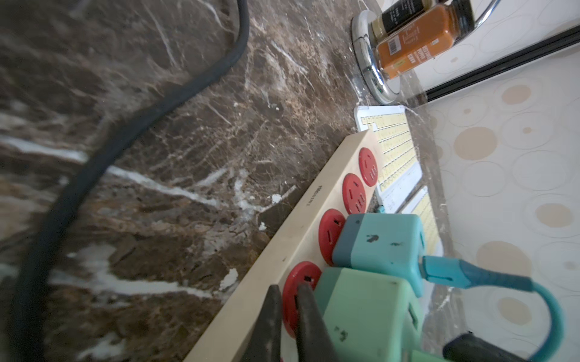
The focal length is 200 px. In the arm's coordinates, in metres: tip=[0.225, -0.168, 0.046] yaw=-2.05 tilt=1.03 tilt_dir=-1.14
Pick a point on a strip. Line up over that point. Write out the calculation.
Strip: pixel (282, 251)
Spot straight below the gripper: (259, 288)
Error right in the picture ≈ 0.011 m
Error up in the picture ≈ 0.018 m
Picture right, in the arm's axes = (cos(yaw), sin(yaw)) = (cos(-2.05), sin(-2.05)) = (-0.461, -0.887)
Picture up, in the arm's axes = (-sin(yaw), cos(yaw)) = (0.887, -0.461)
Move = error right · picture right + error up · picture up = 0.011 · (-0.461, -0.887) + 0.018 · (0.887, -0.461) = (0.011, -0.018) m
New position = tip + move = (0.225, -0.168) + (0.011, -0.018) = (0.236, -0.186) m
Length of the move = √(0.011² + (-0.018)²) = 0.021 m
Lined up to begin with (within 0.02 m)? 0.021 ≥ 0.02, so no
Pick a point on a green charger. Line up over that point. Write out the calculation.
Green charger: pixel (367, 313)
Spot straight below the gripper: (259, 288)
Error right in the picture ≈ 0.014 m
Error up in the picture ≈ -0.004 m
Picture right, in the arm's axes = (cos(yaw), sin(yaw)) = (cos(-2.05), sin(-2.05)) = (-0.461, -0.887)
Picture up, in the arm's axes = (-sin(yaw), cos(yaw)) = (0.887, -0.461)
Move = error right · picture right + error up · picture up = 0.014 · (-0.461, -0.887) + (-0.004) · (0.887, -0.461) = (-0.010, -0.011) m
New position = tip + move = (0.225, -0.168) + (-0.010, -0.011) = (0.215, -0.179) m
Length of the move = √((-0.010)² + (-0.011)²) = 0.015 m
Lined up to begin with (within 0.02 m)? 0.015 < 0.02, so yes
